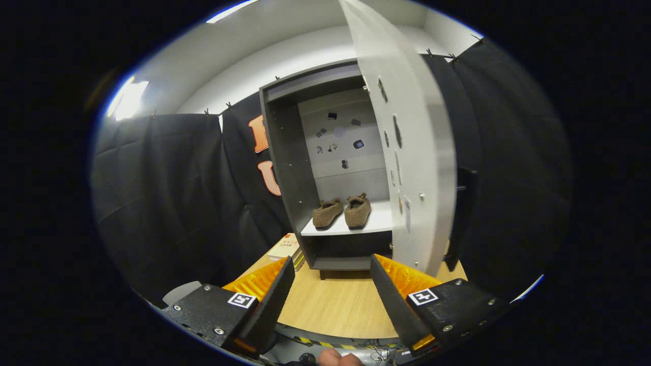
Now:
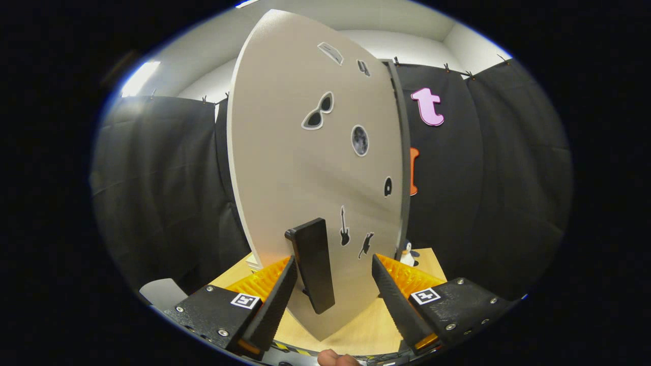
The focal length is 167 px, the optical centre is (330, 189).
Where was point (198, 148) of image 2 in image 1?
[209, 159]
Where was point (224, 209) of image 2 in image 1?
[242, 212]
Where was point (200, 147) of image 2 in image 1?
[211, 158]
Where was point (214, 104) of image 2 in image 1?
[218, 115]
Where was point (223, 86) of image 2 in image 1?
[222, 97]
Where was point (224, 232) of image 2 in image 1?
[245, 233]
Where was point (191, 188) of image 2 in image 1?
[209, 196]
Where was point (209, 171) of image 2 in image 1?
[224, 178]
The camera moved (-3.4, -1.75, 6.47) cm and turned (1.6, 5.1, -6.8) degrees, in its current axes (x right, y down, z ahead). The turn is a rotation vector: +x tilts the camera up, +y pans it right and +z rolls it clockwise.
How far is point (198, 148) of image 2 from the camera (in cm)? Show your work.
Match in image 1: (209, 159)
Lens distortion: too large to triangulate
Depth by eye ≈ 82.1 cm
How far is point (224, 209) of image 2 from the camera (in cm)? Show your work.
Match in image 1: (242, 212)
Lens distortion: too large to triangulate
Depth by eye ≈ 97.7 cm
